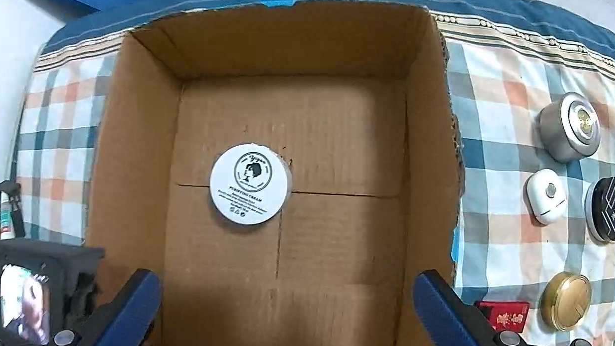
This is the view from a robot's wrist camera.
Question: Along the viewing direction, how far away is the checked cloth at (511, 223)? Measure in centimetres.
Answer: I'd estimate 24.5 centimetres.

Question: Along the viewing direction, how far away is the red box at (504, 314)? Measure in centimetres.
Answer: I'd estimate 22.8 centimetres.

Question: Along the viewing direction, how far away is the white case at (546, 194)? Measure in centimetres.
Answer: I'd estimate 23.2 centimetres.

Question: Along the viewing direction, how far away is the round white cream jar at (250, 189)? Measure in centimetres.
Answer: I'd estimate 25.8 centimetres.

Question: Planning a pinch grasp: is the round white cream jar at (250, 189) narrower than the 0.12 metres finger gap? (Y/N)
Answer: Y

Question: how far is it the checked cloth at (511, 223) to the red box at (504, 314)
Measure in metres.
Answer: Approximately 0.093 metres.

